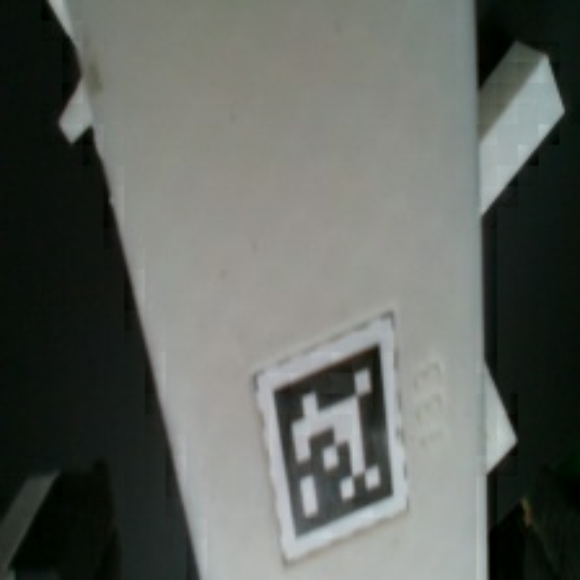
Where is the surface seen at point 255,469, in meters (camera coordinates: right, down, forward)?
(-0.007, 0.019, 0.074)

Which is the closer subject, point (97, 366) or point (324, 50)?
point (324, 50)

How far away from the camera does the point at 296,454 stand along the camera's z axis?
75mm

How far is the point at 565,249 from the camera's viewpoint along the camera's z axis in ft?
0.834

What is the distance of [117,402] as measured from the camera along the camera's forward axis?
27.1 cm

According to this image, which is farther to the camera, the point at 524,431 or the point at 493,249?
the point at 524,431

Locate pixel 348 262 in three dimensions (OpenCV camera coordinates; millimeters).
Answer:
(9, -2, 68)

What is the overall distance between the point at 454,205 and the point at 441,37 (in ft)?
0.051

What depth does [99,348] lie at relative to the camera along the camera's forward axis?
0.261 meters

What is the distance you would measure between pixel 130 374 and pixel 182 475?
0.212 metres

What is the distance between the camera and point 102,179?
0.235 metres

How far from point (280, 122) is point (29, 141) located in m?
0.223

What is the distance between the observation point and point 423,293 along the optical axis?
71mm

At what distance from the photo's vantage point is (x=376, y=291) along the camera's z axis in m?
0.070

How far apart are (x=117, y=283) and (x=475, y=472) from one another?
223mm

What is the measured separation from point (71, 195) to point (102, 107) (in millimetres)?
205

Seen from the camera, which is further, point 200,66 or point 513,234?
point 513,234

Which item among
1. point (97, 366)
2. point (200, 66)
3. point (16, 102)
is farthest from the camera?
point (97, 366)

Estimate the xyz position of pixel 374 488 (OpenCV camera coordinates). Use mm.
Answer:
(15, 22, 78)

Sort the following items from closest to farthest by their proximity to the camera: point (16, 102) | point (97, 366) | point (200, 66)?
point (200, 66) → point (16, 102) → point (97, 366)

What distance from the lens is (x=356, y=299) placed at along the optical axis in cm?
6.9

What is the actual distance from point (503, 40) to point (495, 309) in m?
0.093

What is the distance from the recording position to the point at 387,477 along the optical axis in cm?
7.8
